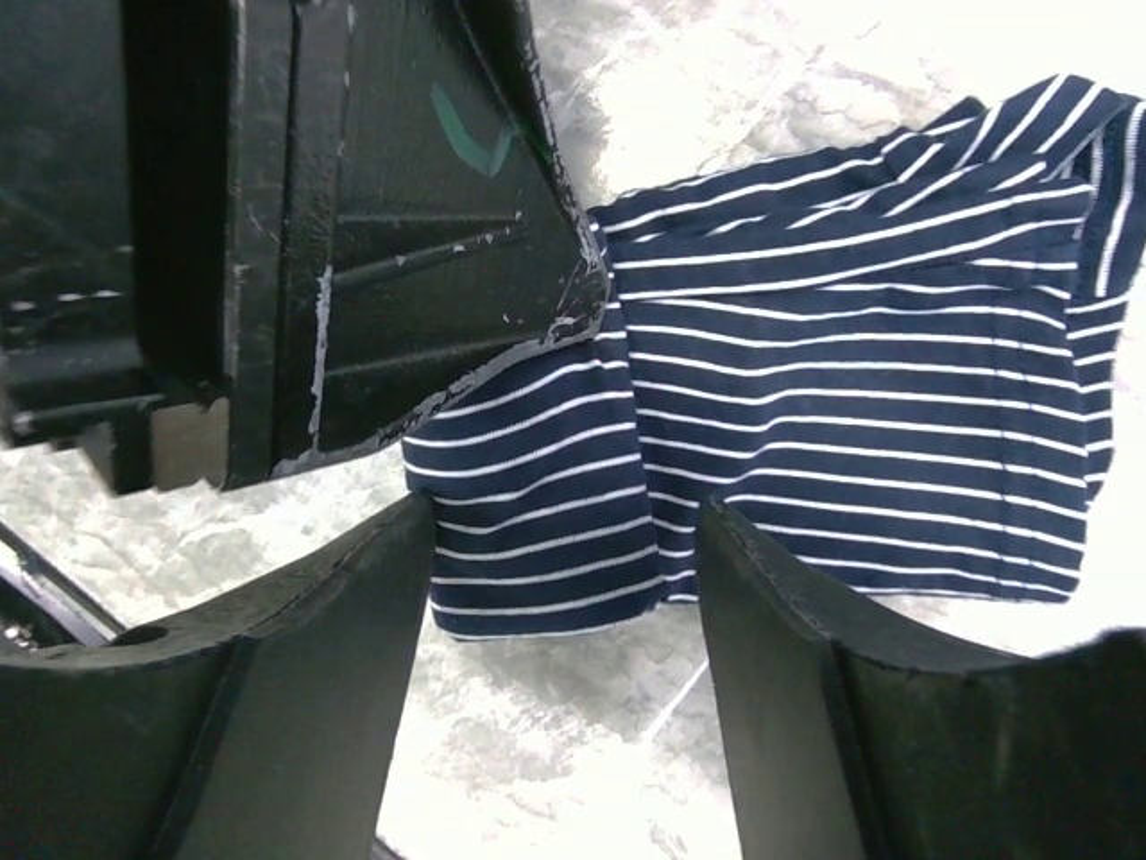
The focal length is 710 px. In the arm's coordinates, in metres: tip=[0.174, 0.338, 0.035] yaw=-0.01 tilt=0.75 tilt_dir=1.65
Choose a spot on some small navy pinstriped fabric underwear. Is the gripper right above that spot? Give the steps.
Small navy pinstriped fabric underwear: at (853, 344)
Going straight down, the gripper lands at: (562, 513)
Error right in the image ≈ 0.061 m
Error up in the image ≈ 0.036 m
Image right, in the arm's axes = (cos(yaw), sin(yaw)) = (cos(-0.01), sin(-0.01)) = (1.000, -0.010)
Image up, in the arm's axes = (-sin(yaw), cos(yaw)) = (0.010, 1.000)
Move = error right × image right + error up × image up = 0.061 × (1.000, -0.010) + 0.036 × (0.010, 1.000) = (0.061, 0.035) m
Target = tip + move = (0.174, 0.338) + (0.061, 0.035) = (0.235, 0.373) m
Length of the move = √(0.061² + 0.035²) = 0.070 m
Lined up (within 0.02 m)? 0.070 ≥ 0.02, so no
